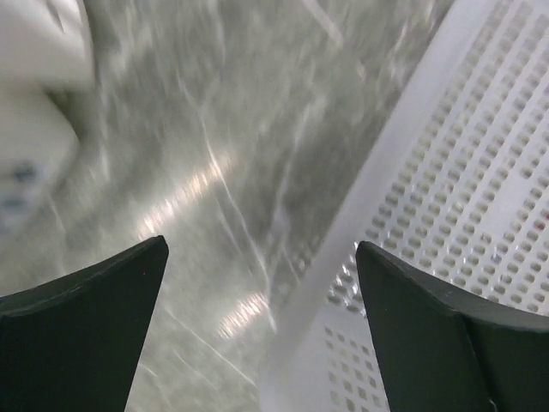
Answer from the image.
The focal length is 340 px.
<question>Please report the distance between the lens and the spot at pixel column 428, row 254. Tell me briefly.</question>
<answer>It's roughly 25.7 centimetres from the lens.</answer>
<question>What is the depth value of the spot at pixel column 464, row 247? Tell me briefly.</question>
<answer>Roughly 25.8 centimetres from the viewpoint.</answer>
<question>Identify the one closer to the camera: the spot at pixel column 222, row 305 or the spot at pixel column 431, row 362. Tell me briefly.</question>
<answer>The spot at pixel column 431, row 362, I think.</answer>
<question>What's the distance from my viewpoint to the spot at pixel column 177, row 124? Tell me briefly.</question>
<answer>24.1 centimetres, roughly.</answer>
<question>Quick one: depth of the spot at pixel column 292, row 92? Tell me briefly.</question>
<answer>That's 24.2 centimetres.</answer>
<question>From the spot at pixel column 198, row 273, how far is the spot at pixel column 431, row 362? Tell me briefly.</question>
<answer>About 19.9 centimetres, straight-line.</answer>
